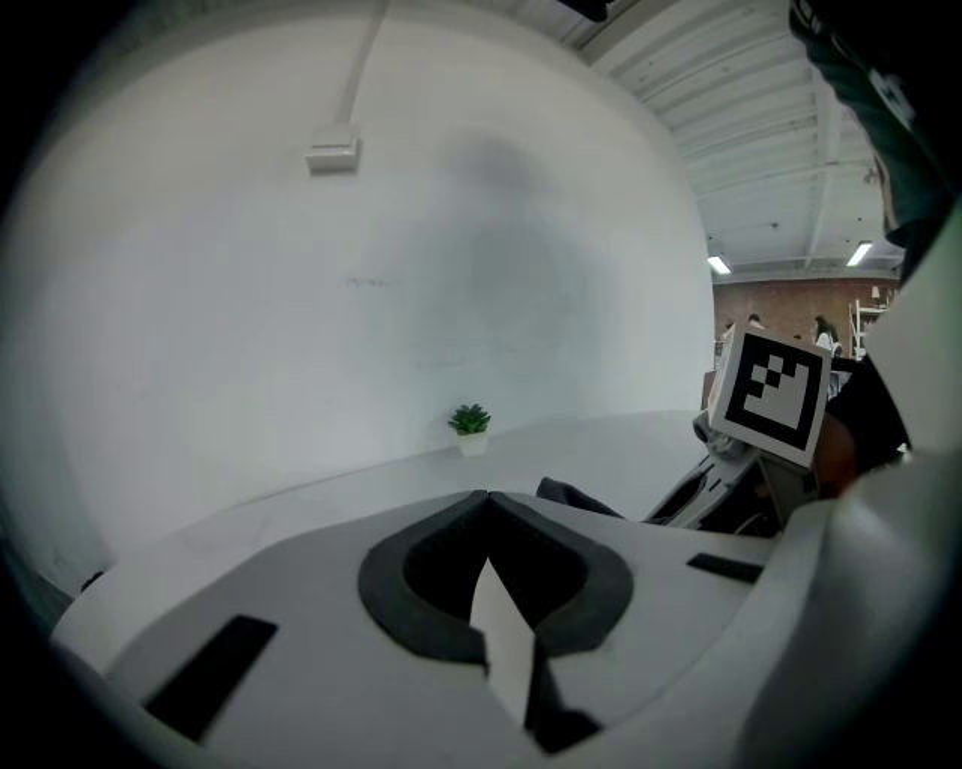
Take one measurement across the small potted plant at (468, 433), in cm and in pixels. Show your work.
Real size ~ 8.4 cm
Endpoints: (468, 407), (468, 455)
Apparent size = 455 - 407 = 48 px
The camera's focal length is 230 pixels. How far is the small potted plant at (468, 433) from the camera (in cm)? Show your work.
Depth = focal length * real size / apparent size = 230 * 8.4 / 48 = 40.2 cm
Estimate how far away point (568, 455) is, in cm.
37.3
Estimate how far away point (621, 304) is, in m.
0.599
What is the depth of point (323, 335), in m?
0.315
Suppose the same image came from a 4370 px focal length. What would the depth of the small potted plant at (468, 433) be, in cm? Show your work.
Depth = focal length * real size / apparent size = 4370 * 8.4 / 48 = 764.8 cm
